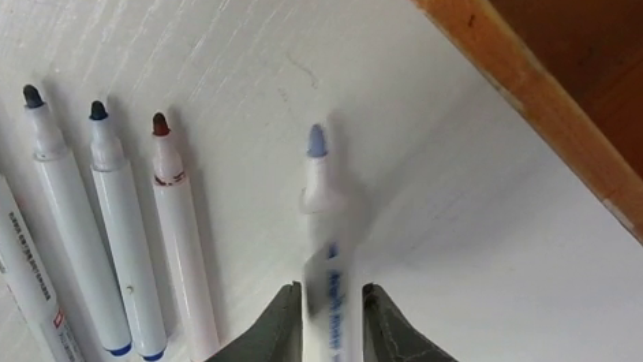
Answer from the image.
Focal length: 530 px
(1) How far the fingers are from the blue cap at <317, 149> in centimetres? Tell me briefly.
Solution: Approximately 4.2 centimetres.
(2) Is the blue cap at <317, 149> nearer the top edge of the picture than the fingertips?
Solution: Yes.
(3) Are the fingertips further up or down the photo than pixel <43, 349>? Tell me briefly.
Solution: In the photo, the fingertips appear further up.
